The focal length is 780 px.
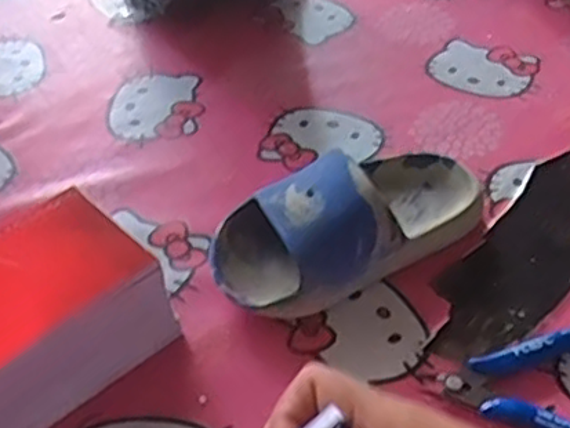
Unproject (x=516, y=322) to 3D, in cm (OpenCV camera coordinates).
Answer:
(13.3, 6.2, 45.1)

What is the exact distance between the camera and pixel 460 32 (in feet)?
2.16

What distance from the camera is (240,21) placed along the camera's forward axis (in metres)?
0.69

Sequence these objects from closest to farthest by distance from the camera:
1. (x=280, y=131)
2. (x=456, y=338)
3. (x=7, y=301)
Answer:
(x=7, y=301), (x=456, y=338), (x=280, y=131)

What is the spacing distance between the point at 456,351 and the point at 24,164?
31.9 centimetres

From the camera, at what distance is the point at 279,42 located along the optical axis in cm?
65.8

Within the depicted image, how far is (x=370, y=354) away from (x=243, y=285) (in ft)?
0.27

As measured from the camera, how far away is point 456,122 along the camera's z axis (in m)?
0.58

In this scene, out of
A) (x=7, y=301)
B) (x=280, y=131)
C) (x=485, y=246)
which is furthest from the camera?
(x=280, y=131)

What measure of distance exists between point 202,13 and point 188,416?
40.4 cm

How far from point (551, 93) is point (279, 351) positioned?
12.29 inches

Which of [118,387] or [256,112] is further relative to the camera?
[256,112]

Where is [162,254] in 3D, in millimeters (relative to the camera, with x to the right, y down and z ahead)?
(-76, 25, 485)

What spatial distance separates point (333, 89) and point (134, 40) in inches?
7.15

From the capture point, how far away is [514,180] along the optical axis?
0.53m

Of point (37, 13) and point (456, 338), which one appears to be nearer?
point (456, 338)

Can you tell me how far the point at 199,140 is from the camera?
22.32 inches

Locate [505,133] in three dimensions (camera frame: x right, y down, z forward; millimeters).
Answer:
(159, -58, 566)

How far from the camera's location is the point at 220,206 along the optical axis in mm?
521

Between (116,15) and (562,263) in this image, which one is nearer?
(562,263)

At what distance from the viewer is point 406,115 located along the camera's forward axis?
0.58m

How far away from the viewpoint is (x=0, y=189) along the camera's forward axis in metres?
0.53

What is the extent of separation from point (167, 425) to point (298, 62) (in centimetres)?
32.9
